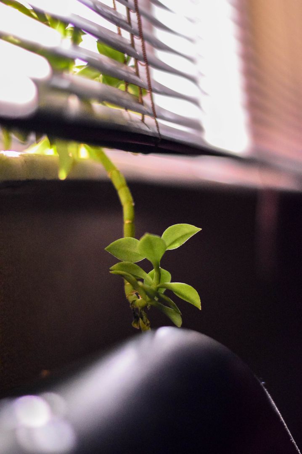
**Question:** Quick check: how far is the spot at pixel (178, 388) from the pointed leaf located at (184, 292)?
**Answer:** Around 8.7 centimeters

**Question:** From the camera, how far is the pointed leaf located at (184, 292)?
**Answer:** Around 37.2 centimeters

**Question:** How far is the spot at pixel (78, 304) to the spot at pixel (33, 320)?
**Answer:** Around 6.2 centimeters

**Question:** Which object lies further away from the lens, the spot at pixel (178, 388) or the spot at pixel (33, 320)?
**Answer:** The spot at pixel (33, 320)

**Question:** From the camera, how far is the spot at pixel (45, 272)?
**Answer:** Around 48.4 centimeters

